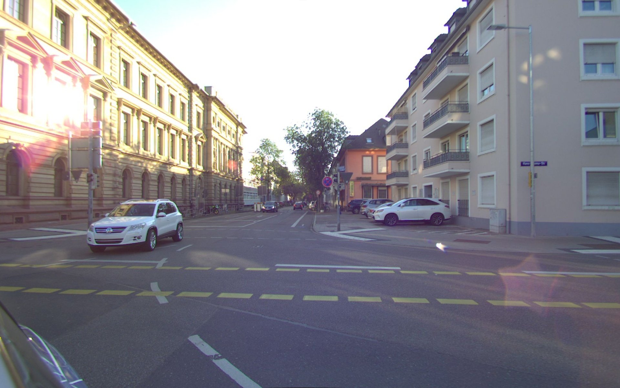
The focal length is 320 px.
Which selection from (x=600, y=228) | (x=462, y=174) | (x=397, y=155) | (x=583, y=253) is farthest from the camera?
(x=397, y=155)

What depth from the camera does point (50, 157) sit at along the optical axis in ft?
64.7

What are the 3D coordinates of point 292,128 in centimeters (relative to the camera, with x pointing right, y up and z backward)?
(-172, 821, -4222)

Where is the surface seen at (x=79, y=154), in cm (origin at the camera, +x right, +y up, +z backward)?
(-1332, 223, -1906)

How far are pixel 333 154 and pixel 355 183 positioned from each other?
17.3ft

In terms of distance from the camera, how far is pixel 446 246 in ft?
37.2

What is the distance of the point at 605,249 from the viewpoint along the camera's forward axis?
1023cm

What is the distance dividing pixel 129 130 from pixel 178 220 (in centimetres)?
2053

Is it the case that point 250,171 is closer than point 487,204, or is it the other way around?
point 487,204

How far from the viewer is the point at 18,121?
1720 centimetres

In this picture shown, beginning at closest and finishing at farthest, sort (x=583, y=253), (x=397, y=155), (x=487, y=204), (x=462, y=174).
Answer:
(x=583, y=253) < (x=487, y=204) < (x=462, y=174) < (x=397, y=155)

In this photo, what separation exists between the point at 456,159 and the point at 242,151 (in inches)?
2249

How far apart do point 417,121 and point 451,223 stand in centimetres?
1077

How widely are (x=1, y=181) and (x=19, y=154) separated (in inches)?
83.3

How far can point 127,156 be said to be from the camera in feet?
92.8

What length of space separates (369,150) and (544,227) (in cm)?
3084

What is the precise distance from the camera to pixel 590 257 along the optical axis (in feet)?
29.1

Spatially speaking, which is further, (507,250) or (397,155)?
(397,155)

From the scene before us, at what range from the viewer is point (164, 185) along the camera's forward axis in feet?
115

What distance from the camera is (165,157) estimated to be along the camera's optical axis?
118ft

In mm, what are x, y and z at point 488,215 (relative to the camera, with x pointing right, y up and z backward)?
(9120, -1111, -16075)

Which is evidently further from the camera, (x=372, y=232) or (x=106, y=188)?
(x=106, y=188)

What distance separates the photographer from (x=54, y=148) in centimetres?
1999
